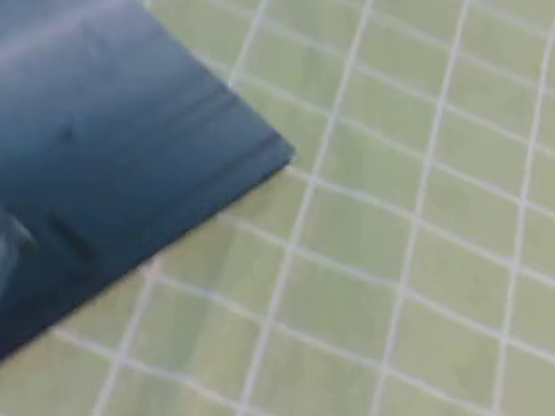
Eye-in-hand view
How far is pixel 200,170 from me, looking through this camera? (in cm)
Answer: 43 centimetres
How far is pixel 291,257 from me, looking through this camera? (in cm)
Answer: 42 centimetres
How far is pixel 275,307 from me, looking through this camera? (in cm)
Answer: 40 centimetres
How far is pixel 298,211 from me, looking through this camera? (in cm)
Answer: 44 centimetres
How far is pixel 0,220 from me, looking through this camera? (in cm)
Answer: 39 centimetres
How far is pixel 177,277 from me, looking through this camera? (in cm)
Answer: 40 centimetres
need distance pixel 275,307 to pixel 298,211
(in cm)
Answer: 5 centimetres
